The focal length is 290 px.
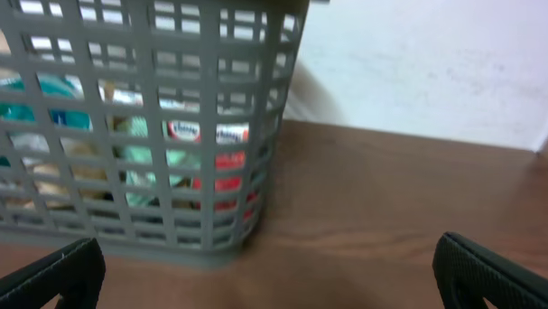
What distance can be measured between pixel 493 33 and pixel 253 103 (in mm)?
557

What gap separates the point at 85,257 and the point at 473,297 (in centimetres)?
11.3

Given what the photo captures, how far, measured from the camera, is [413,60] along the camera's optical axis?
1.815 feet

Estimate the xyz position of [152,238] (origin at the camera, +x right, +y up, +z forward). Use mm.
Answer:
(-110, -76, 265)

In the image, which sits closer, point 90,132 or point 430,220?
point 90,132

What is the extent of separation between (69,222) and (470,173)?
59.6 centimetres

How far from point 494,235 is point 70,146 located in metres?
0.487

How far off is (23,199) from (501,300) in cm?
34.9

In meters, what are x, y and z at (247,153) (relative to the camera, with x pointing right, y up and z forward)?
(-0.019, 0.001, 0.209)

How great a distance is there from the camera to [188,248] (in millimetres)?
267

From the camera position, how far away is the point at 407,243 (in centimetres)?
35.7

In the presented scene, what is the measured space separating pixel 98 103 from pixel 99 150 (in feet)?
0.125

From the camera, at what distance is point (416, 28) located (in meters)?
0.524

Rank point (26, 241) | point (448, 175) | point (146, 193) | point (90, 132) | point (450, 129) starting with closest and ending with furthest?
point (90, 132)
point (146, 193)
point (26, 241)
point (448, 175)
point (450, 129)

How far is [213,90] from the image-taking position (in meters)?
0.172

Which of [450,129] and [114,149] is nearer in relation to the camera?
[114,149]

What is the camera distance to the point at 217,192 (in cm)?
22.3

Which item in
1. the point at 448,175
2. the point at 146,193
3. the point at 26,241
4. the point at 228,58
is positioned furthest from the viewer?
the point at 448,175

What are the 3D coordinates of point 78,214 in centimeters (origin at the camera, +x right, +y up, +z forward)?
(-16.7, -5.1, 25.0)

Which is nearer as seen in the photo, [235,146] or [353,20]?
[235,146]

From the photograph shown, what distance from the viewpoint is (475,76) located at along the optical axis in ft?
1.830

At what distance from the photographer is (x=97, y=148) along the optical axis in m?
0.213

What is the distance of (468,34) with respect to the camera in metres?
0.522
